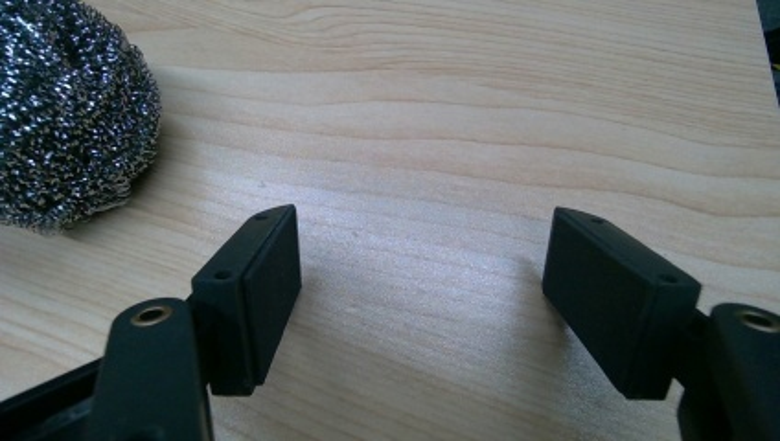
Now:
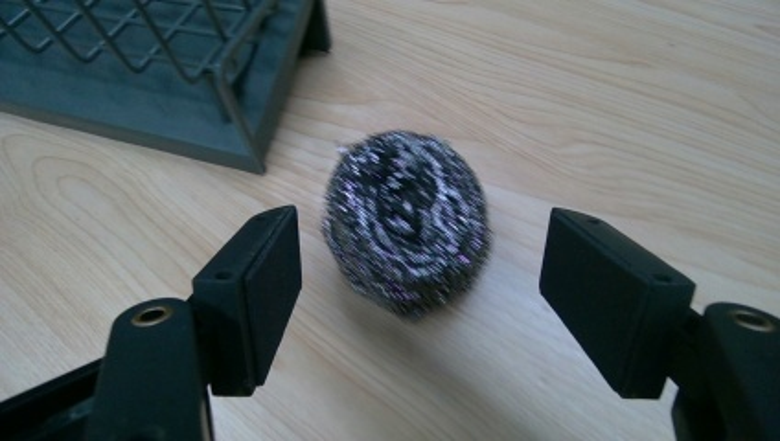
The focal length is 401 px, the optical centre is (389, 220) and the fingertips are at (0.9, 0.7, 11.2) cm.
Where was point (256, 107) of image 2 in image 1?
out of view
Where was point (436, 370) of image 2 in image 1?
[108, 289]
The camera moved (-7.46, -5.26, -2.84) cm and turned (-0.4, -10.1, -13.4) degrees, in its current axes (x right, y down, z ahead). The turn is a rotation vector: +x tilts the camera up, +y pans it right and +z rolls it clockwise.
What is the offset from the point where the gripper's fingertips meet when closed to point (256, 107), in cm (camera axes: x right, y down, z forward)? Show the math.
In image 1: out of view, so can't triangulate
Estimated depth ≈ 18.3 cm
Right of the camera = (x - centre x) · depth / focal length = (256 - 389) · 18.3 / 401 = -6.1 cm
Down from the camera = (y - centre y) · depth / focal length = (107 - 220) · 18.3 / 401 = -5.2 cm
Offset = (right, down, depth) - fingertips = (-6.1, -5.2, 18.3) - (0.9, 0.7, 11.2) = (-7.0, -5.9, 7.1) cm
Would closing now pinch that exact spot? no
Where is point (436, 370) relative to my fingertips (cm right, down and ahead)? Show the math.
In image 1: (108, 289)
Lens distortion: small
With the camera's turn undone = (108, 289) rotated by (0.4, 10.1, 13.4) degrees = (195, 227)
Disparity in x = 195 - 436 = -241 px
Pixels from centre = 195 - 389 = -194 px
Depth = (focal length · move right - pixels from centre · move ahead) / disparity = (401 · (-7.46) - (-194) · (-2.84)) / (-241) = (-2991.46 - 550.96) / (-241) = -3542.42 / (-241) = 14.7 cm
Right of the camera = (x - centre x) · depth / focal length = (436 - 389) · 14.7 / 401 = 1.7 cm
Down from the camera = (y - centre y) · depth / focal length = (370 - 220) · 14.7 / 401 = 5.5 cm
Offset = (right, down, depth) - fingertips = (1.7, 5.5, 14.7) - (0.9, 0.7, 11.2) = (0.8, 4.8, 3.5) cm
Would closing now pinch that exact spot? no
